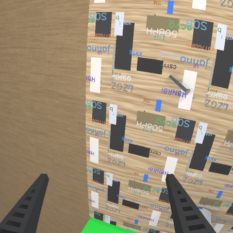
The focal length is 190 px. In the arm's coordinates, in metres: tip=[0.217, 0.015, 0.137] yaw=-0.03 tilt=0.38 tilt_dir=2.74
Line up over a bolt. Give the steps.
Bolt: at (180, 85)
Spot straight below the gripper: (156, 98)
Error right in the image: about 0.035 m
Error up in the image: about 0.026 m
Image right, in the arm's axes = (cos(yaw), sin(yaw)) = (cos(-0.03), sin(-0.03)) = (1.000, -0.030)
Image up, in the arm's axes = (-sin(yaw), cos(yaw)) = (0.030, 1.000)
Move = error right * image right + error up * image up = 0.035 * (1.000, -0.030) + 0.026 * (0.030, 1.000) = (0.036, 0.025) m
Target = tip + move = (0.217, 0.015) + (0.036, 0.025) = (0.253, 0.040) m
Length of the move = sqrt(0.036^2 + 0.025^2) = 0.044 m
Lined up to begin with (within 0.02 m)? 0.044 >= 0.02, so no
